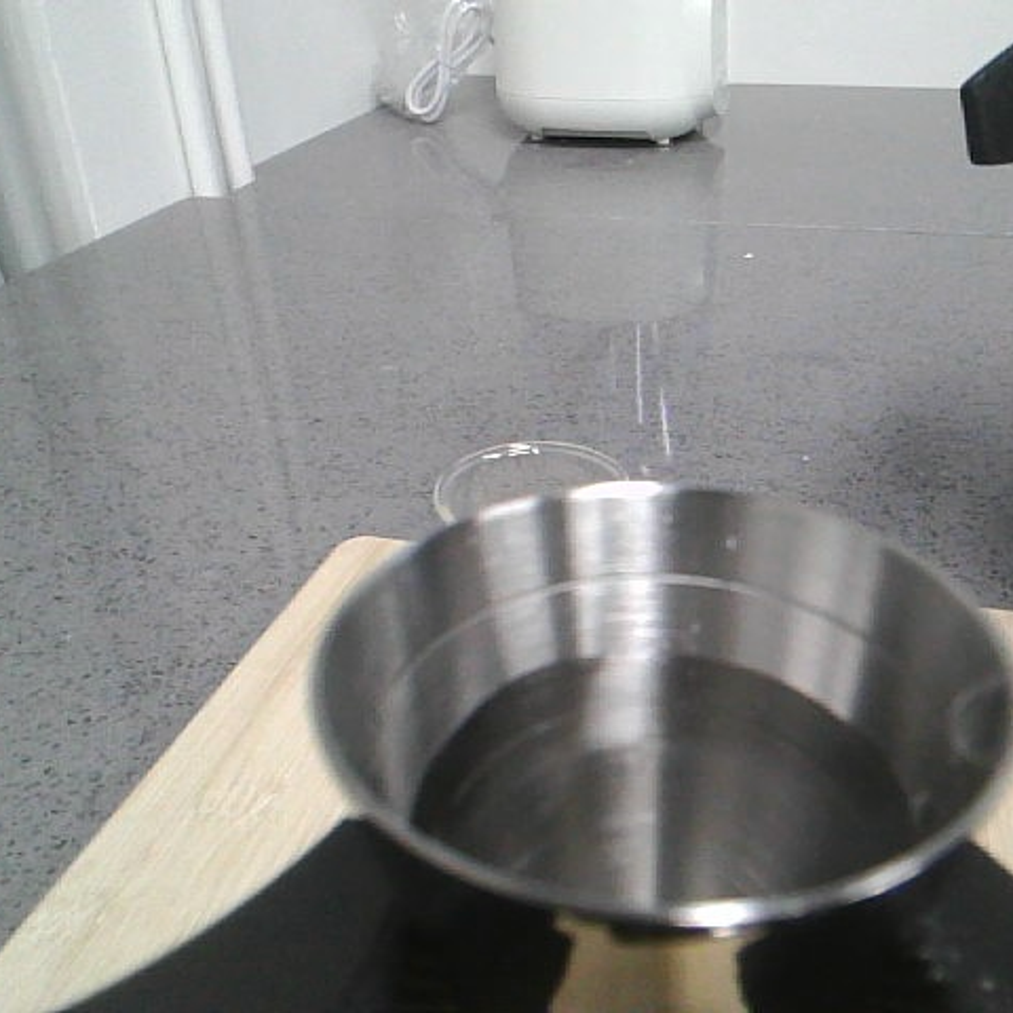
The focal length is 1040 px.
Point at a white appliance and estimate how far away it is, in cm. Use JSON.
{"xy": [587, 68], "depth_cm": 91.4}
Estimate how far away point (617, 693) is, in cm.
12.7
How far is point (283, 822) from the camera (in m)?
0.248
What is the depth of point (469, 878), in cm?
6.7
